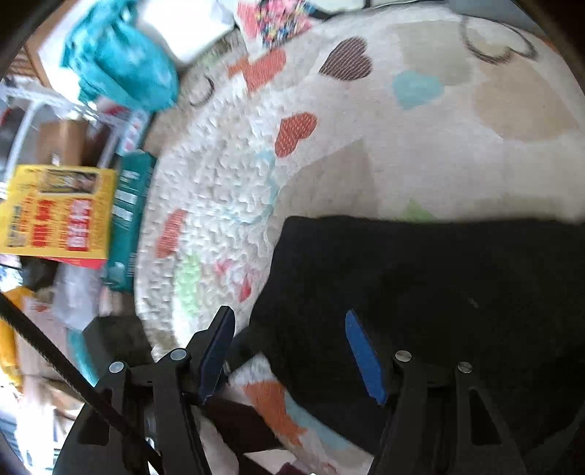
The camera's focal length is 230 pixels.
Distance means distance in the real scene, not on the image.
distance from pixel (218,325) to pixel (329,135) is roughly 19.9 cm
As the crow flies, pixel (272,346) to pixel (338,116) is 23.0 cm.
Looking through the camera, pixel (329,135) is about 20.4 cm away.
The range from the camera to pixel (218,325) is 9.6 cm.
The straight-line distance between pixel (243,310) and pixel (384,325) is 15.4 cm.
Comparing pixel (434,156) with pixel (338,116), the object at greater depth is pixel (338,116).
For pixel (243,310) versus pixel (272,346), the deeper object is pixel (243,310).
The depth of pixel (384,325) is 12.6 cm.
